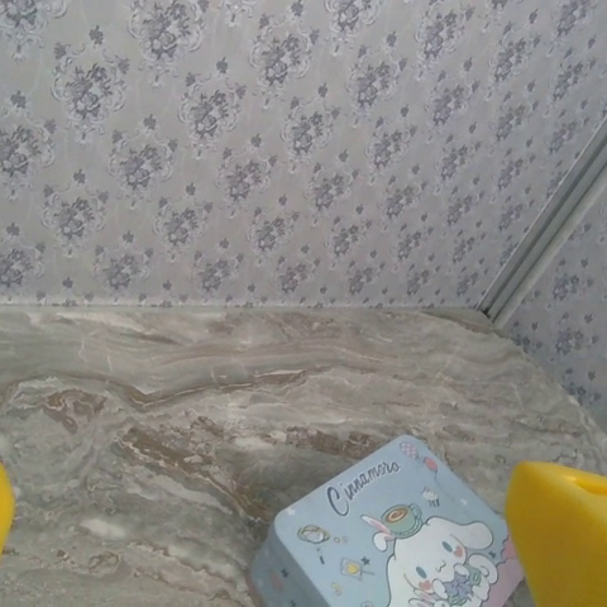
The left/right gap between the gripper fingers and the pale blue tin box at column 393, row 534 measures 10cm right.
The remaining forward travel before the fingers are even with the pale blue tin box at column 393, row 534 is 17cm.
